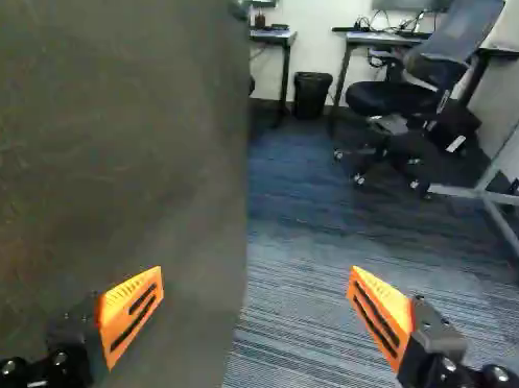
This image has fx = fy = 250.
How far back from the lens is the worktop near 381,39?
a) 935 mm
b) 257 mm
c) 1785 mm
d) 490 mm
c
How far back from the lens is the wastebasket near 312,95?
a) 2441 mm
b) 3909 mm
a
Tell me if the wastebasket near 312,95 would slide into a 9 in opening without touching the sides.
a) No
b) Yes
a
